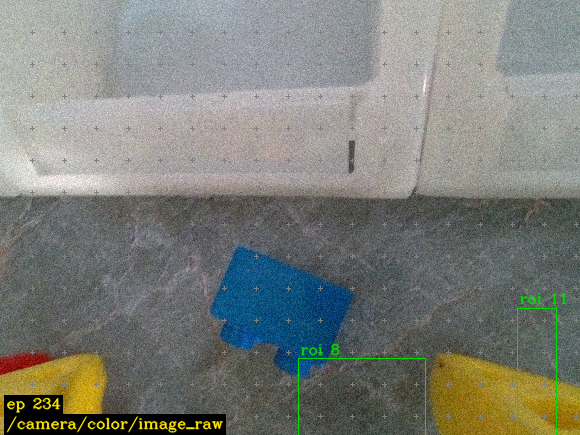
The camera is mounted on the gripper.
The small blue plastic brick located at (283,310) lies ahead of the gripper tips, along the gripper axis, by 0.4 inches.
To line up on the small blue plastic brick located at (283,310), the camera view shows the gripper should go up.
